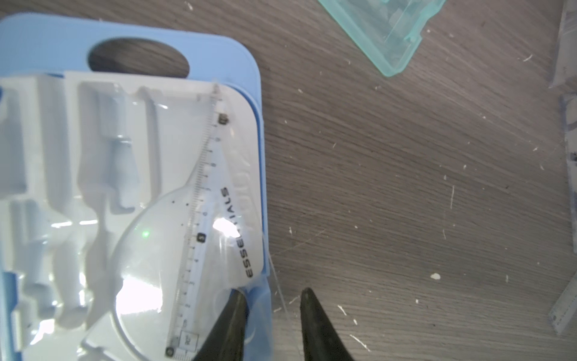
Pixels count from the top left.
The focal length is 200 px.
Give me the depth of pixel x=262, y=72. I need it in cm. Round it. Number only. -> 11
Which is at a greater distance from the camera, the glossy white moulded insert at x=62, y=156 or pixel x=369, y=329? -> pixel x=369, y=329
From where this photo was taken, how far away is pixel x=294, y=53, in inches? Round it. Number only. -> 4
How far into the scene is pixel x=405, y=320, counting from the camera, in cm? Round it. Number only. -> 14
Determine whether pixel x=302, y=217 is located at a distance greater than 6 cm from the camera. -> Yes.
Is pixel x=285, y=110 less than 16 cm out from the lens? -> Yes.
